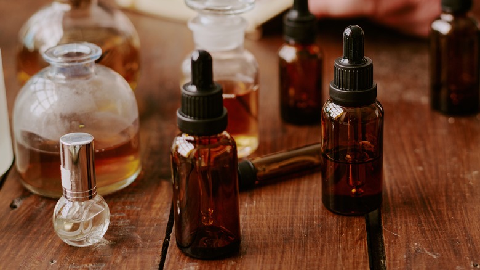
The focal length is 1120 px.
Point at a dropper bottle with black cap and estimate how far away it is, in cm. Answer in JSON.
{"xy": [204, 169], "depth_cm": 55.1}
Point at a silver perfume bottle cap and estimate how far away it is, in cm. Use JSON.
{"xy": [77, 166], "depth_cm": 55.9}
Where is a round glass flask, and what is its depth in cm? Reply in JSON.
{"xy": [76, 113], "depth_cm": 61.2}
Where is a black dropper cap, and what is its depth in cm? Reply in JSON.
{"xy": [202, 100], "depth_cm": 52.7}
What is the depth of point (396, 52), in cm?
83.3
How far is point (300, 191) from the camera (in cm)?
62.5
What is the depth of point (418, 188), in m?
0.623
